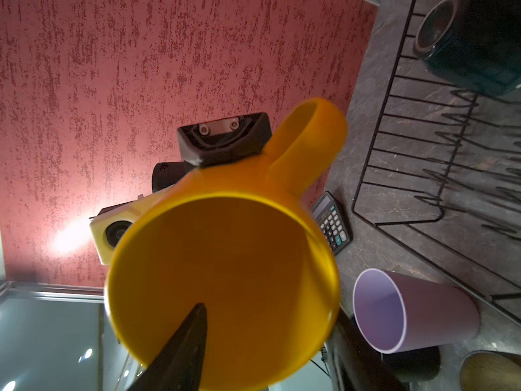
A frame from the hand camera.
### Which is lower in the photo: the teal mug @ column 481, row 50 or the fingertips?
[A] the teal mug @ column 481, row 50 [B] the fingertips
[B] the fingertips

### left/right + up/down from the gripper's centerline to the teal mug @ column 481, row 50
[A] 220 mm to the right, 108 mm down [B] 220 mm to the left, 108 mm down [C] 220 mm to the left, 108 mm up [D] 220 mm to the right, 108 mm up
[D] 220 mm to the right, 108 mm up

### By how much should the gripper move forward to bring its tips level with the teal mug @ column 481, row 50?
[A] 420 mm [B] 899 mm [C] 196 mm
[C] 196 mm

